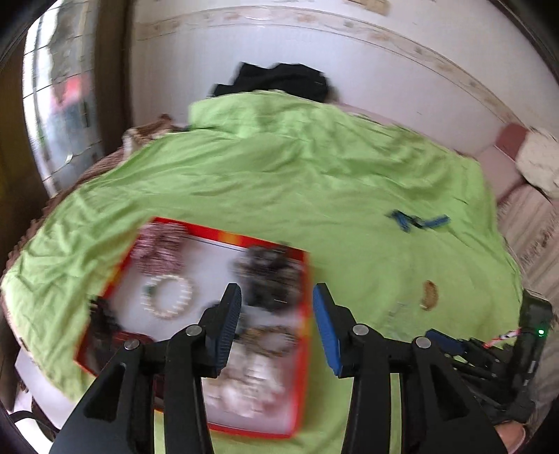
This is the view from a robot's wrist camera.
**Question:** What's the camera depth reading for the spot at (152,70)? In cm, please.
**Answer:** 70.6 centimetres

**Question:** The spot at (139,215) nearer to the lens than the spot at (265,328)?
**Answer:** Nope

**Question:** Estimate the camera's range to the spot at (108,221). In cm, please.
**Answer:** 30.3 centimetres

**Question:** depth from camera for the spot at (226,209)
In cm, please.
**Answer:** 40.4 centimetres

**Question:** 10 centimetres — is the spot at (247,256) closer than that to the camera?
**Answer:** Nope

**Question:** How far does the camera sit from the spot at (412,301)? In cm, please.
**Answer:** 31.8 centimetres

